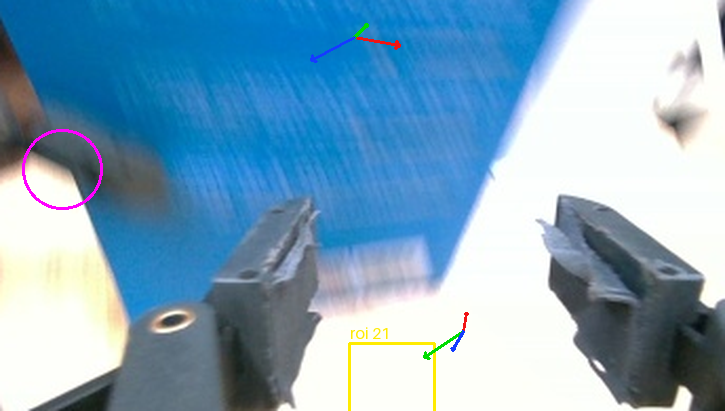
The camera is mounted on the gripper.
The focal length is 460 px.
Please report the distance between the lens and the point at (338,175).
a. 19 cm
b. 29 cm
a. 19 cm
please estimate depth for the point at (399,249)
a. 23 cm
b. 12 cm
a. 23 cm
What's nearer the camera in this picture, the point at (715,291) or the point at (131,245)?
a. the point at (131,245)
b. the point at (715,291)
a. the point at (131,245)
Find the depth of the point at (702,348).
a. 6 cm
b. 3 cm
a. 6 cm
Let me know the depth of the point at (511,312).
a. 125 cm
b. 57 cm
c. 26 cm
c. 26 cm
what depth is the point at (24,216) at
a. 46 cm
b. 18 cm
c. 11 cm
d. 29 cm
d. 29 cm
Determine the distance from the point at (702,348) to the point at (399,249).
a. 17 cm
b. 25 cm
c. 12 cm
a. 17 cm
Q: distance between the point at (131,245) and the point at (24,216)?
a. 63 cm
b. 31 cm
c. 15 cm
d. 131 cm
c. 15 cm
